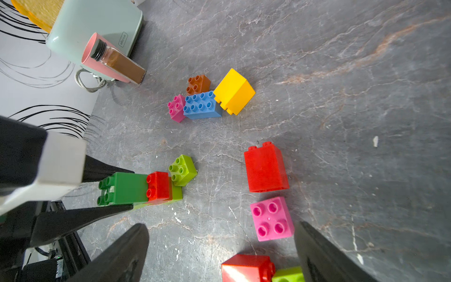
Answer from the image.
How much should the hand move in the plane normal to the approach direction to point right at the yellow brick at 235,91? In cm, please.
Go 1.5 centimetres right and 5.1 centimetres up.
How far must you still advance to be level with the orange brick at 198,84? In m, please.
It's 0.202 metres.
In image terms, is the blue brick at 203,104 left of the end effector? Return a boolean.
True
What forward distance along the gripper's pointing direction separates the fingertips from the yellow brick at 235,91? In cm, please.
I'd say 13.5 centimetres.
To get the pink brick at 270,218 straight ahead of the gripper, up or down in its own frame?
You'd move down.
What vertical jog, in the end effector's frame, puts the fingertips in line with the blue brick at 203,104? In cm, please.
The gripper should go 2.8 centimetres up.
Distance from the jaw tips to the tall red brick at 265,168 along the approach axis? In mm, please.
About 61 millimetres along the axis.
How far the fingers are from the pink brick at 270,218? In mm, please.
Close to 73 millimetres.
